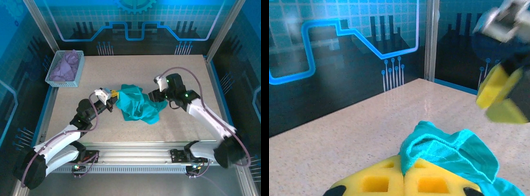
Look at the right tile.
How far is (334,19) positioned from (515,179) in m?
0.62

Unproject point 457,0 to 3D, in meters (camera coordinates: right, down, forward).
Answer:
(0.231, -0.392, 0.739)

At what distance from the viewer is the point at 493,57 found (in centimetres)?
70.8

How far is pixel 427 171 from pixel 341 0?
607 millimetres

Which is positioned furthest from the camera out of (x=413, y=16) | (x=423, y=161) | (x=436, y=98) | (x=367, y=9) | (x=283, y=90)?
(x=413, y=16)

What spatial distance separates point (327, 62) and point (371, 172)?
0.57m

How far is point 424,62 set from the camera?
0.92 metres

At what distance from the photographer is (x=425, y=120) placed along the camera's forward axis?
584 mm

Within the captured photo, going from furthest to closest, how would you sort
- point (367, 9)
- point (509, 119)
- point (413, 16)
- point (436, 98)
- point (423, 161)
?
point (413, 16) > point (436, 98) > point (367, 9) > point (509, 119) > point (423, 161)

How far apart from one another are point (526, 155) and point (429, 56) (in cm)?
58.9

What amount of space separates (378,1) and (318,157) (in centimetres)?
52.7

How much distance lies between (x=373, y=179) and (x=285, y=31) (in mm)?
537

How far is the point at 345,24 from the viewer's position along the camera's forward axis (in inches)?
23.08

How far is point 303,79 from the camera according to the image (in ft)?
1.78

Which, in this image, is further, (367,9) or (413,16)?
(413,16)

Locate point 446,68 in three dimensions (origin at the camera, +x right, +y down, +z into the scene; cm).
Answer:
(22.5, -14.0, 88.0)

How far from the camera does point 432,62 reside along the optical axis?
90.6cm

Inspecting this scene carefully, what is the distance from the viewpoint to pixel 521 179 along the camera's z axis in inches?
14.80

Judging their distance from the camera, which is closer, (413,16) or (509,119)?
(509,119)

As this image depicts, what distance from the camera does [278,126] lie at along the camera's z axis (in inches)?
20.93

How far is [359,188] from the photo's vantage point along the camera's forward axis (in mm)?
64

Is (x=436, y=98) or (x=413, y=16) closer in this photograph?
(x=436, y=98)

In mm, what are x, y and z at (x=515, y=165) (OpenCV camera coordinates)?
(260, 150, 410)
